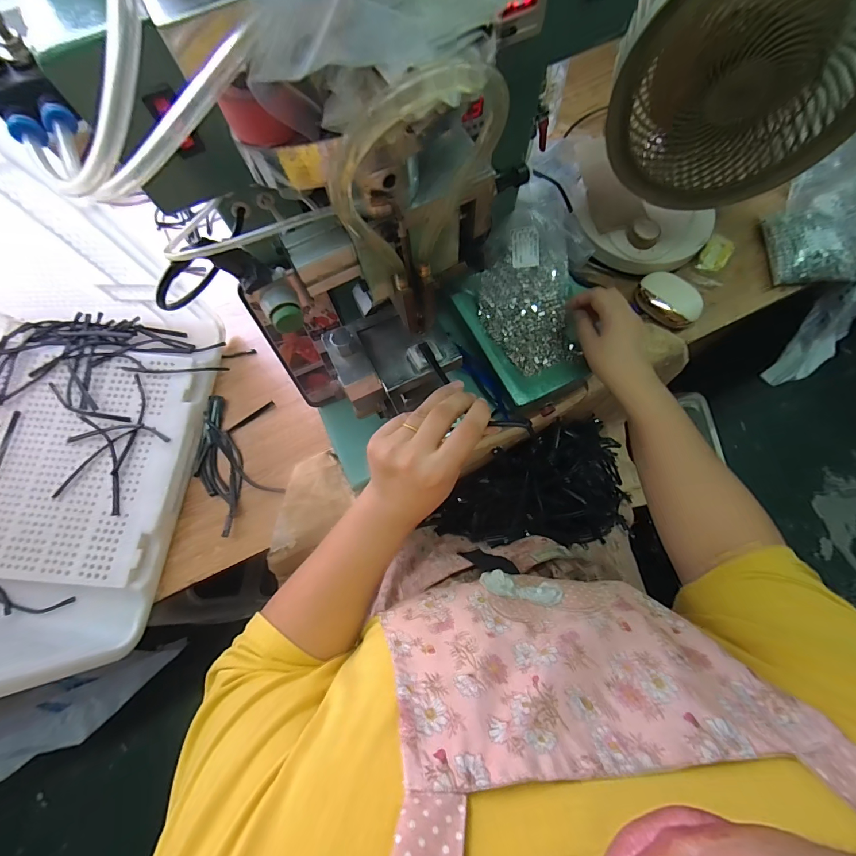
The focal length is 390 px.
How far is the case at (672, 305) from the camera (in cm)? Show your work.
Edges: (639, 281), (698, 318)
Actual span ≈ 9.6 cm
Apparent span = √((698 - 639)² + (318 - 281)²) = 70 px
Depth = focal length · actual span / apparent span = 390 · 9.6 / 70 = 53.5 cm
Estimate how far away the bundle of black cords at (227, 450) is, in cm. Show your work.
Edges: (211, 396), (228, 536)
Actual span ≈ 18.3 cm
Apparent span = √((228 - 211)² + (536 - 396)²) = 141 px
Depth = focal length · actual span / apparent span = 390 · 18.3 / 141 = 50.6 cm
